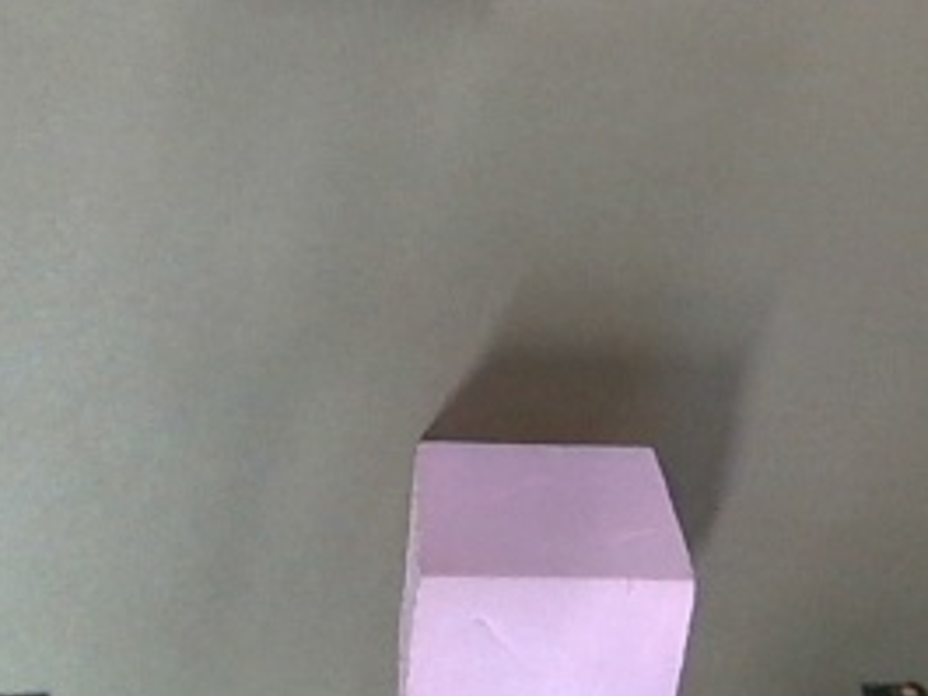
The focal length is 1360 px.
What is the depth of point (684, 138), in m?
0.330
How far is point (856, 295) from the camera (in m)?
0.351
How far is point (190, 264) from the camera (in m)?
0.328
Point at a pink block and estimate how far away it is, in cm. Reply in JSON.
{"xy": [551, 575], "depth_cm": 30.1}
